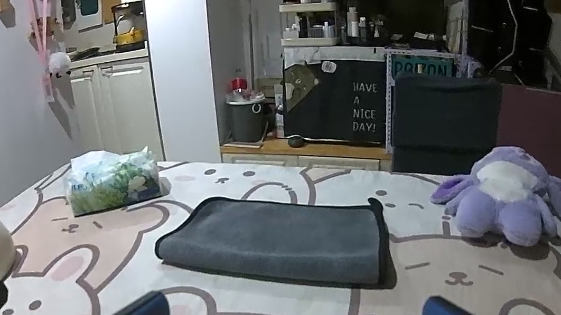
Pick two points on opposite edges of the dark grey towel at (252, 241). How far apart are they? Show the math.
Real size ≈ 30.5 cm
Opposite edges: (157, 241), (388, 243)
Apparent size = √((388 − 157)² + (243 − 241)²) = 231 px
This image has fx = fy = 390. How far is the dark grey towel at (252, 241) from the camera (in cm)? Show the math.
Depth = focal length × real size ÷ apparent size = 390 × 30.5 ÷ 231 = 51.5 cm
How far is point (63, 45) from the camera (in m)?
1.119
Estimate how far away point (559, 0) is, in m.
1.540
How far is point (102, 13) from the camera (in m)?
2.592
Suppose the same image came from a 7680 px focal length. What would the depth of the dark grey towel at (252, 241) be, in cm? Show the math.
Depth = focal length × real size ÷ apparent size = 7680 × 30.5 ÷ 231 = 1014.0 cm
